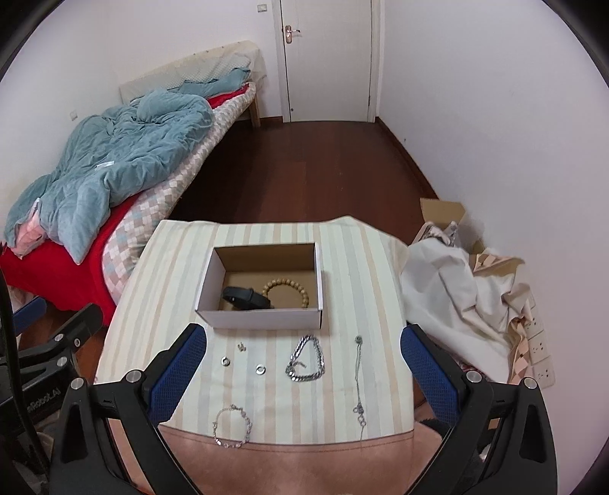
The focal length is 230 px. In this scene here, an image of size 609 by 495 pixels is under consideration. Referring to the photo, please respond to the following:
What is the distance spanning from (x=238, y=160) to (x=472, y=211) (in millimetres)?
1551

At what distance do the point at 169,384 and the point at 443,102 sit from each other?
1397 millimetres

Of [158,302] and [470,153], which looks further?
[470,153]

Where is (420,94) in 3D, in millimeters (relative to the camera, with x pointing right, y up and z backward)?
(738, 1032, -1065)

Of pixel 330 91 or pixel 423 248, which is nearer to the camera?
pixel 423 248

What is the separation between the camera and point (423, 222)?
1137 millimetres

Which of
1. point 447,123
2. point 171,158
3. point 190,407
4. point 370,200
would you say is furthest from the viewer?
point 370,200

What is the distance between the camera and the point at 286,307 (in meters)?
0.38

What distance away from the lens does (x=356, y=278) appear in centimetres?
41.2

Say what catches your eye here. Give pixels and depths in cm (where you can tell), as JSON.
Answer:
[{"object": "open cardboard box", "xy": [263, 318], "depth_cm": 32.1}, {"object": "bed", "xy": [95, 183]}, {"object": "wooden bead bracelet", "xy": [286, 290]}, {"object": "thick silver chain", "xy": [306, 360]}, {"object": "thin necklace", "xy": [359, 407]}, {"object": "white door", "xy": [327, 57], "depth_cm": 153.4}]

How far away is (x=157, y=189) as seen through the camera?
0.63 metres

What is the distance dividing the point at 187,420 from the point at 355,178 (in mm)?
1447

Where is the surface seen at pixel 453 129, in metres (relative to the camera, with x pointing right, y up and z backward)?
(0.735, 0.633, -0.843)

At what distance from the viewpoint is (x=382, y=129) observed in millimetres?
1925

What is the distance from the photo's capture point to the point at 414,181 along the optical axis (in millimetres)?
1375

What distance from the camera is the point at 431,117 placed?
3.368ft

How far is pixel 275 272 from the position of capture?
0.42 metres

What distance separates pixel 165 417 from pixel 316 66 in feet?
7.86
